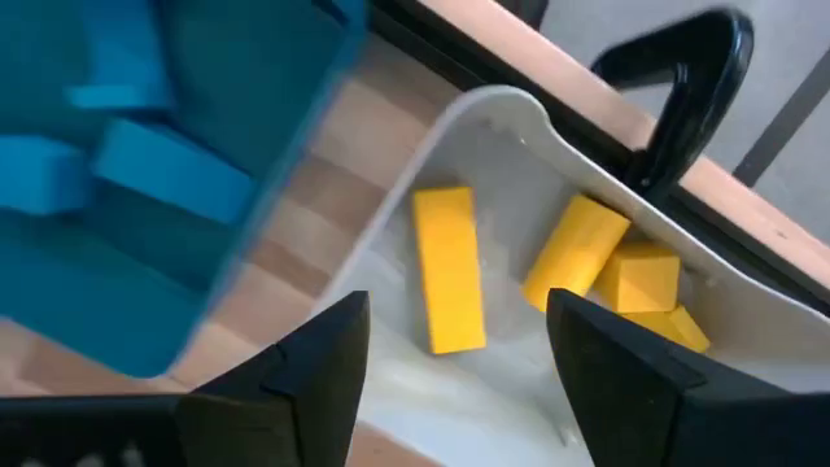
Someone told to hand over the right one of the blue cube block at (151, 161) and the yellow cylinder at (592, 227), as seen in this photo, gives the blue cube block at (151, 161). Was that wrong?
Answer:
yes
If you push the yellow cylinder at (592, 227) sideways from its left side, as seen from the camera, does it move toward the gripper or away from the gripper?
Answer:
away from the gripper
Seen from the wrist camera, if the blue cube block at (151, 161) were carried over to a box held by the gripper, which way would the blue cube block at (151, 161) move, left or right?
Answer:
right
